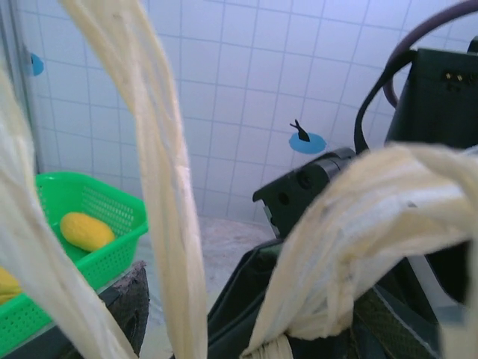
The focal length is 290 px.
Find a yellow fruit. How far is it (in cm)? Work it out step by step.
Pixel: (84, 231)
Endpoints: (80, 247), (92, 217)
Size in pixels = √((92 − 80)² + (247 − 217)²) = 32 px
Actual size ≈ 5.3 cm
Distance from the camera = focal length × actual size ÷ size in pixels = 290 × 5.3 ÷ 32 = 48.0 cm
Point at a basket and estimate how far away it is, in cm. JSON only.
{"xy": [65, 192], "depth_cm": 55.2}
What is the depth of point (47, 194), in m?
0.54
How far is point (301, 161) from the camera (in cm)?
69.2
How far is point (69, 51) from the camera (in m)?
0.63
